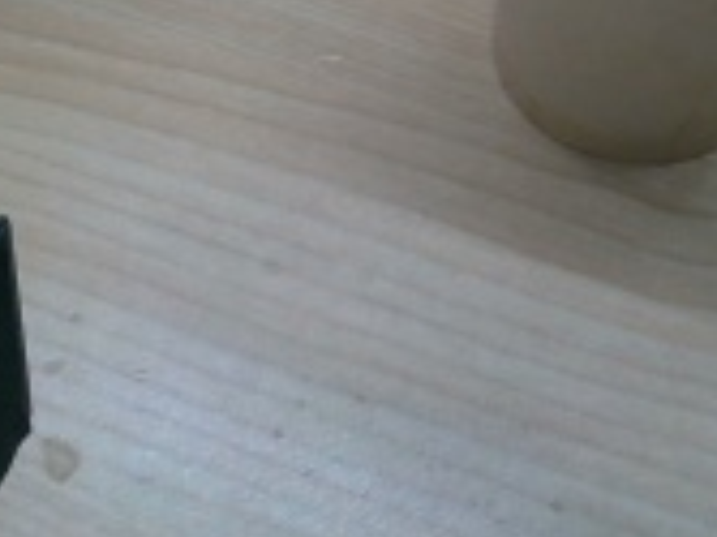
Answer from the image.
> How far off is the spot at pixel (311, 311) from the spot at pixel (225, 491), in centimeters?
3.3
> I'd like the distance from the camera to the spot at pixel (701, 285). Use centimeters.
16.4
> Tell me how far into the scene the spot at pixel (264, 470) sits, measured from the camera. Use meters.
0.148
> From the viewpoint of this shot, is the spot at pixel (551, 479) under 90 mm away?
No
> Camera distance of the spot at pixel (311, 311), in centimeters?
16.1
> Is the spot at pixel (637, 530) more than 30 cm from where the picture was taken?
No
